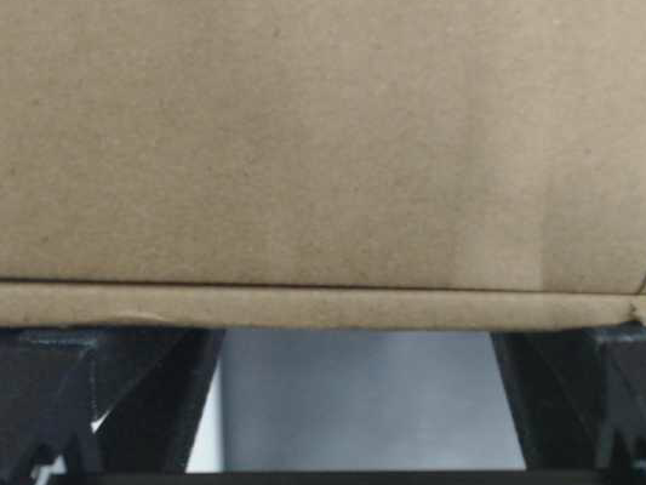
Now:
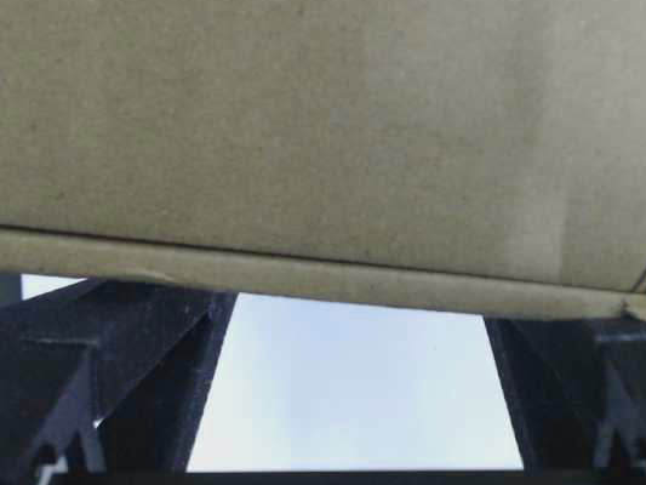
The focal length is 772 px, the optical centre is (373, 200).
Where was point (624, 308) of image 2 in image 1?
moved
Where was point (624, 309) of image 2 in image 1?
moved
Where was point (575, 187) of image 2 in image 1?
moved
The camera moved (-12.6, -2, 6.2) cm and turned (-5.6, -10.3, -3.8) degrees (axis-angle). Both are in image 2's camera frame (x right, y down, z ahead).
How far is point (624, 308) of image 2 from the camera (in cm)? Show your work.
Same point in image 1: it moved, so can't triangulate
Depth ≈ 9.6 cm
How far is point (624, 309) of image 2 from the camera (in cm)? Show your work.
Same point in image 1: it moved, so can't triangulate
Depth ≈ 9.6 cm
